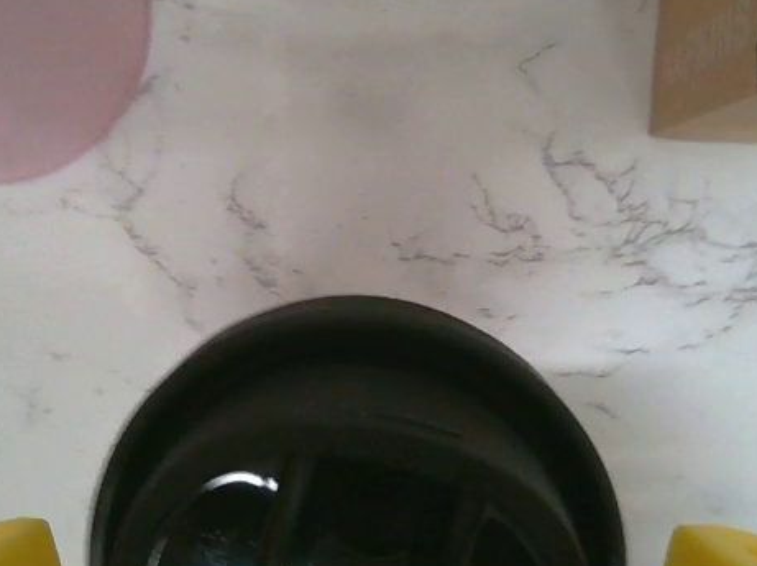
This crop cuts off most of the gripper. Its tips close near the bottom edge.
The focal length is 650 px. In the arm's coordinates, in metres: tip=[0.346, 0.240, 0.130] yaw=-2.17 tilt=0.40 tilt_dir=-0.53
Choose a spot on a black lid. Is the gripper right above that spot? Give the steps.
Black lid: at (358, 481)
Going straight down, the gripper lands at: (360, 551)
Gap right in the image ~ -0.001 m
Gap up in the image ~ 0.012 m
Image right, in the arm's axes = (cos(yaw), sin(yaw)) = (cos(-2.17), sin(-2.17)) = (-0.564, -0.826)
Image up, in the arm's axes = (-sin(yaw), cos(yaw)) = (0.826, -0.564)
Move = gap right * image right + gap up * image up = -0.001 * (-0.564, -0.826) + 0.012 * (0.826, -0.564) = (0.010, -0.006) m
New position = tip + move = (0.346, 0.240) + (0.010, -0.006) = (0.356, 0.234) m
Length of the move = sqrt(0.010**2 + (-0.006)**2) = 0.012 m
Lined up (within 0.02 m)? 0.012 < 0.02, so yes
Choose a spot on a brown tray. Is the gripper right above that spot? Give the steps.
Brown tray: at (706, 22)
Going straight down, the gripper lands at: (360, 551)
Gap right in the image ~ 0.088 m
Gap up in the image ~ 0.107 m
Image right, in the arm's axes = (cos(yaw), sin(yaw)) = (cos(-2.17), sin(-2.17)) = (-0.564, -0.826)
Image up, in the arm's axes = (-sin(yaw), cos(yaw)) = (0.826, -0.564)
Move = gap right * image right + gap up * image up = 0.088 * (-0.564, -0.826) + 0.107 * (0.826, -0.564) = (0.039, -0.133) m
New position = tip + move = (0.346, 0.240) + (0.039, -0.133) = (0.385, 0.107) m
Length of the move = sqrt(0.039**2 + (-0.133)**2) = 0.139 m
Lined up (within 0.02 m)? 0.139 >= 0.02, so no
